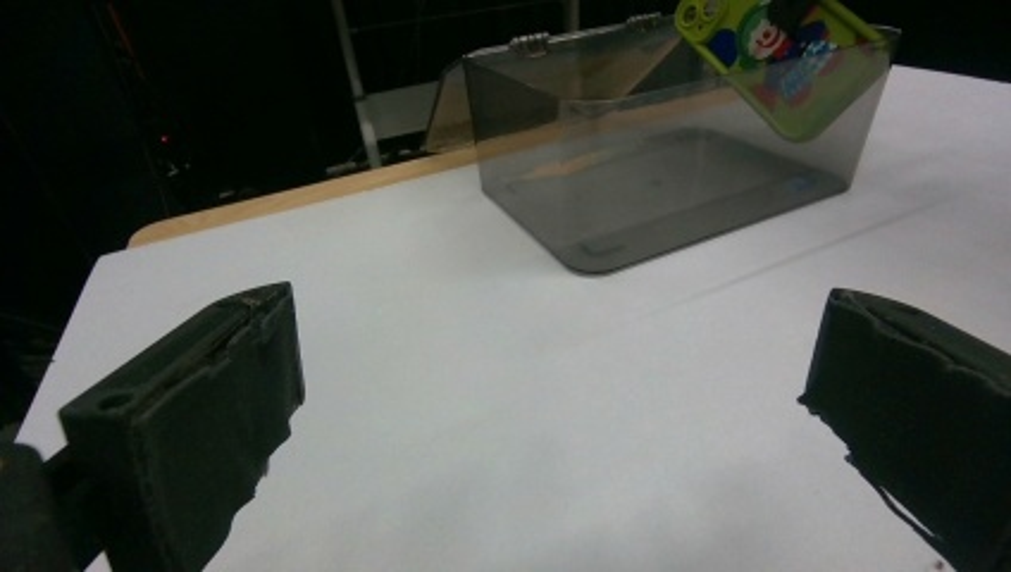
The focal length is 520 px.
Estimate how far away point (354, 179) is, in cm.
48.9
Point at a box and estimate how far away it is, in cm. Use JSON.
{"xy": [637, 160], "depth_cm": 26.4}
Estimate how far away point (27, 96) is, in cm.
110.4
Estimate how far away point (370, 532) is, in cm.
18.1
